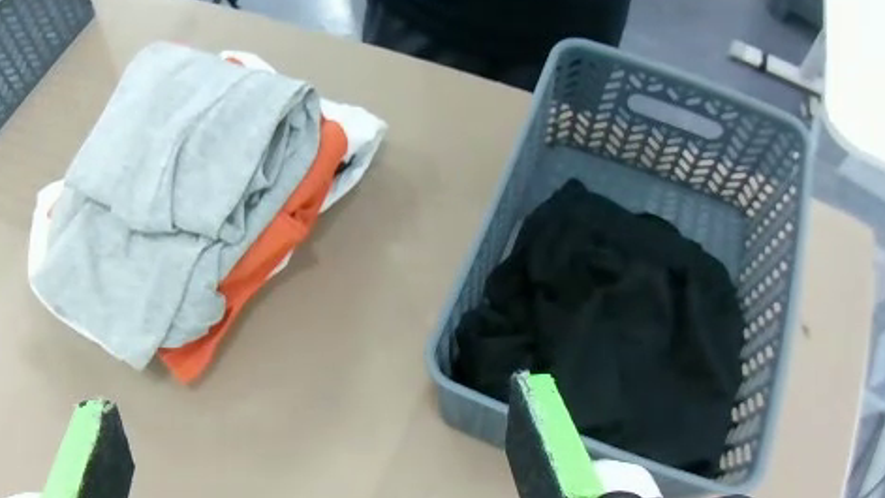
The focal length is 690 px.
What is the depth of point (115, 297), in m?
0.511
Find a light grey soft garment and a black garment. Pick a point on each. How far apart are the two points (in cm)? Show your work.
Light grey soft garment: pixel (200, 147), depth ≈ 49.1 cm
Black garment: pixel (604, 301), depth ≈ 46.4 cm
Gap in the image plane ≈ 31.1 cm
Depth gap = 49.1 - 46.4 = 2.7 cm
Straight-line distance = √(gap in the image plane² + depth gap²) = √(31.1² + 2.7²) = 31.2 cm
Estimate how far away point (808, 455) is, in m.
0.446
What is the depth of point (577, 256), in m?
0.491
